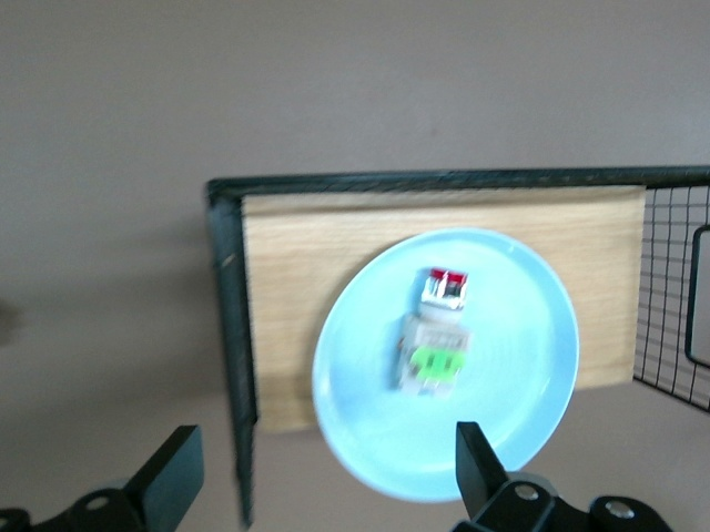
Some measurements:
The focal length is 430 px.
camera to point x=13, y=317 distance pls It's 38.3 centimeters away.
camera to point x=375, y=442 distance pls It's 29.3 centimeters away.
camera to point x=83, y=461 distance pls It's 41.5 centimeters away.
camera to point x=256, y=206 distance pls It's 25.9 centimeters away.
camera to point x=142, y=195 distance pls It's 39.1 centimeters away.
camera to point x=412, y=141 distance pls It's 43.5 centimeters away.
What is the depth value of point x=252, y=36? 39.1 centimeters from the camera.
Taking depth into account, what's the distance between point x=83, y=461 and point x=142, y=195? Straight line: 26.5 centimeters.
